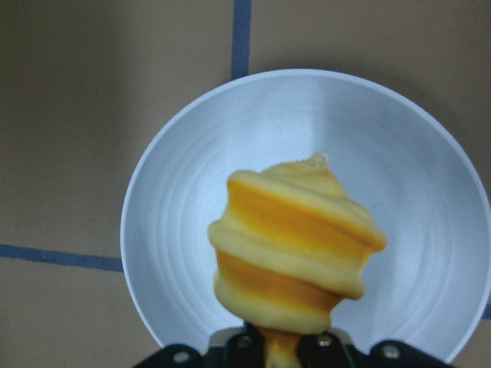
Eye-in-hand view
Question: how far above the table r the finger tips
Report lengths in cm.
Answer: 6.2 centimetres.

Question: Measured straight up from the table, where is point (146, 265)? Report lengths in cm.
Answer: 2.0 centimetres.

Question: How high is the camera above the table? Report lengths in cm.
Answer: 20.5 centimetres.

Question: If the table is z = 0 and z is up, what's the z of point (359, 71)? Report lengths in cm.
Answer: 0.0 centimetres.

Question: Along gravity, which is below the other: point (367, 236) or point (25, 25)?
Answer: Point (25, 25).

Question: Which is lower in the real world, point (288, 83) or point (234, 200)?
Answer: Point (288, 83).

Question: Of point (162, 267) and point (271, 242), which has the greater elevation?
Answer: Point (271, 242).

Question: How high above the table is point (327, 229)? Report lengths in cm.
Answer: 8.3 centimetres.

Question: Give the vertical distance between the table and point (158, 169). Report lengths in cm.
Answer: 2.0 centimetres.

